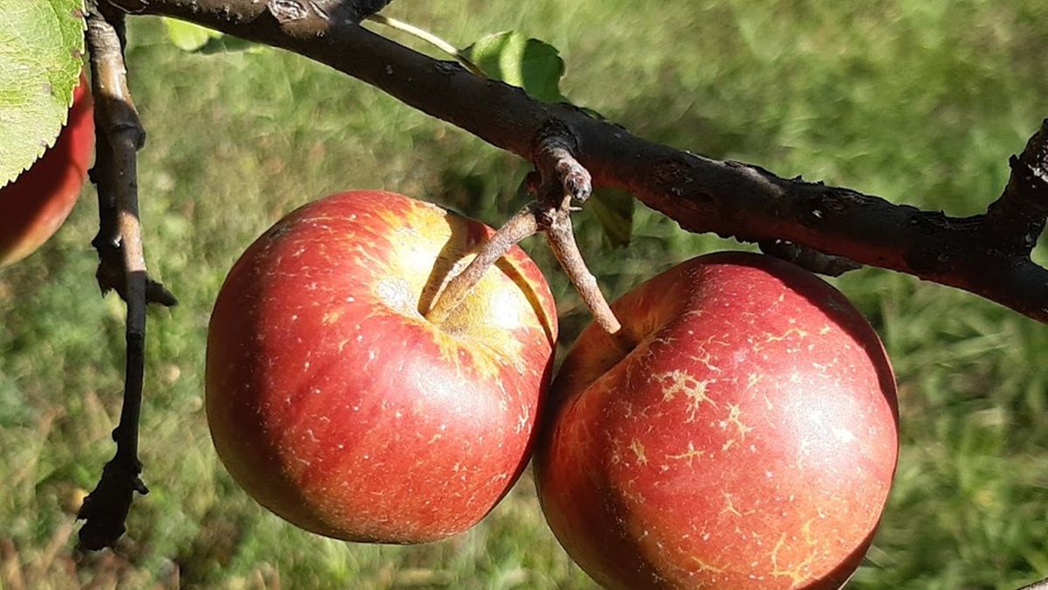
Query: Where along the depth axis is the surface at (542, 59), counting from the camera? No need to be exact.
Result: Close to 0.43 m.
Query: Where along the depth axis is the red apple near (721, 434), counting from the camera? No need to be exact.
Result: Close to 0.32 m.
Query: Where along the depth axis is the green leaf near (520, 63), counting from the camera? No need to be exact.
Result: Close to 0.42 m.
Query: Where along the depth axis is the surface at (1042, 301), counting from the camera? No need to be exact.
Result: Close to 0.29 m.
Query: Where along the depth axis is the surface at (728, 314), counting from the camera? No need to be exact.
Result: Close to 0.33 m.
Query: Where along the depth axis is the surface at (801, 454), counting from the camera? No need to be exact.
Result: Close to 0.32 m.
